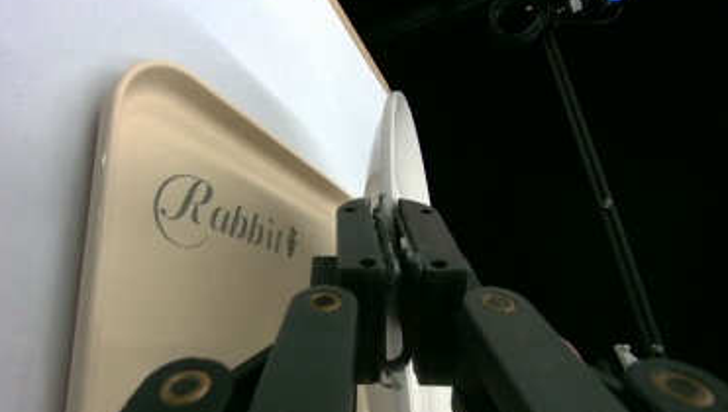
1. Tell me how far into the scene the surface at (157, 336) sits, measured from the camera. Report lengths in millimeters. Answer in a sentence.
Relative to the camera, the surface at (157, 336) sits at a depth of 143 mm.
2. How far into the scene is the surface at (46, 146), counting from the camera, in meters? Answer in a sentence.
Looking through the camera, the surface at (46, 146) is about 0.12 m away.
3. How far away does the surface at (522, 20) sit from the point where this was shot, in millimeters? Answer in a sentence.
From the lens, the surface at (522, 20) is about 1125 mm away.
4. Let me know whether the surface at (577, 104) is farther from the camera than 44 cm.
yes
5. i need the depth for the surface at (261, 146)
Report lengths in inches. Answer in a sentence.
In camera coordinates, the surface at (261, 146) has a depth of 9 in.
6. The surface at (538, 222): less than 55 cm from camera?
no
